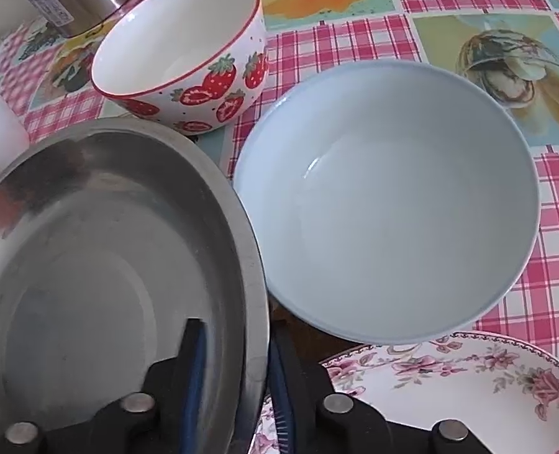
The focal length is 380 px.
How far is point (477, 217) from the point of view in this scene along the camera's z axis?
0.440 ft

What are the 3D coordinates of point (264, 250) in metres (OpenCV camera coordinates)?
(-0.005, 0.009, 0.142)

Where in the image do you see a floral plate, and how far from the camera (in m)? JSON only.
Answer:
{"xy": [497, 408], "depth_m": 0.125}

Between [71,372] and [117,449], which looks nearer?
[117,449]

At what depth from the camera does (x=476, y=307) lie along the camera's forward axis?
0.105 meters

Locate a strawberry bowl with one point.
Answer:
[186, 59]

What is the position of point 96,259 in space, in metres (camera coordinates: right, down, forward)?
(-0.093, 0.017, 0.179)

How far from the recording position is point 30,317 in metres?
0.179

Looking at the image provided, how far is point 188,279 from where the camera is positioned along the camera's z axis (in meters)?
0.159

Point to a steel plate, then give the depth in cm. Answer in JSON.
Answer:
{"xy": [93, 283], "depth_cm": 17.4}

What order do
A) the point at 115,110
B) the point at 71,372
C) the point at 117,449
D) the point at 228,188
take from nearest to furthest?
the point at 117,449 < the point at 228,188 < the point at 71,372 < the point at 115,110

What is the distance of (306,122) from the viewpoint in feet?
0.526

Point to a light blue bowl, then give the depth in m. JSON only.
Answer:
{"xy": [391, 202], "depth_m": 0.157}

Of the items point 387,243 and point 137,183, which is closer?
point 387,243

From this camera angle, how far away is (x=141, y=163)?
17.1 cm

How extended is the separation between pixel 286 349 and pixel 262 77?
167 millimetres

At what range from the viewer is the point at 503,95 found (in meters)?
0.187

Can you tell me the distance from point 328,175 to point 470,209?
6.3 cm

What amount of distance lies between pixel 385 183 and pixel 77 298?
15.9cm

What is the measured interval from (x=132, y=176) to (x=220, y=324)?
87 millimetres

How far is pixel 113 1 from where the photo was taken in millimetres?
356
